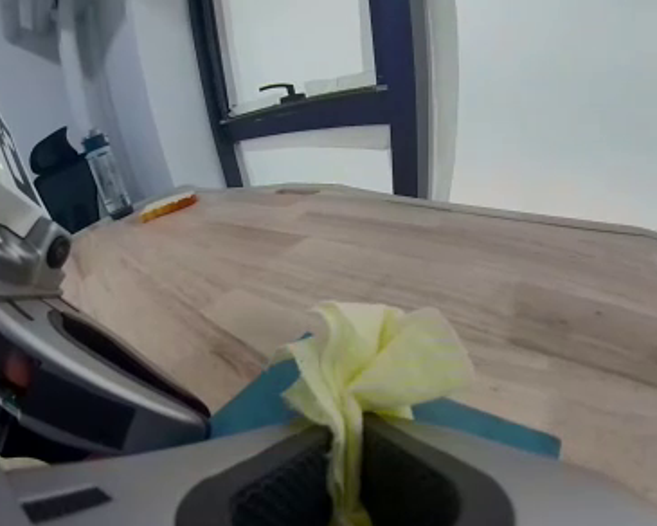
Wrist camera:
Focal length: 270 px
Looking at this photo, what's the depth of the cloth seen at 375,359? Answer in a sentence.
The z-distance from the camera to the cloth seen at 375,359 is 102 millimeters.
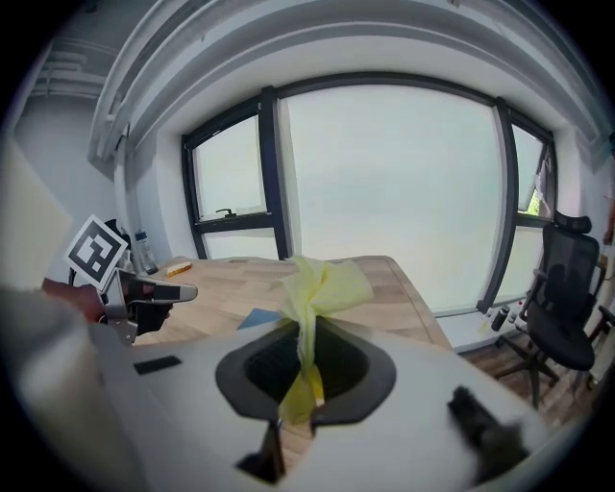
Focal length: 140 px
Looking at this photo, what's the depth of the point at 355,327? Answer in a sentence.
The z-distance from the camera to the point at 355,327 is 81 millimeters.
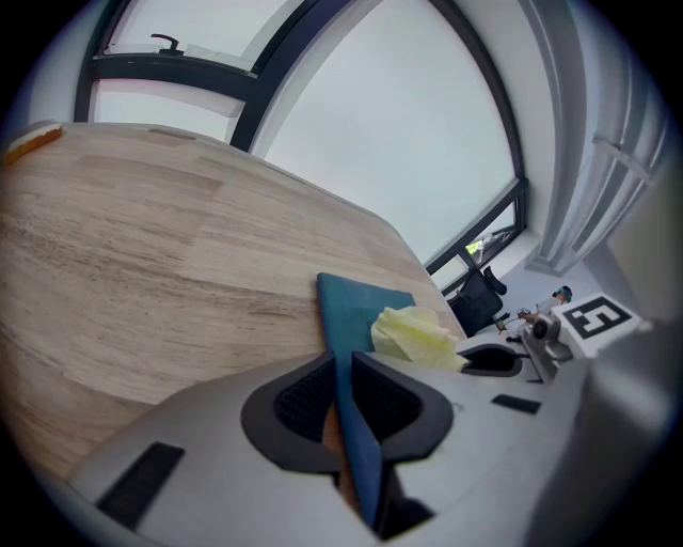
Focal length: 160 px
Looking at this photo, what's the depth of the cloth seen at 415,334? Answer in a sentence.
The z-distance from the camera to the cloth seen at 415,334 is 113 millimeters.
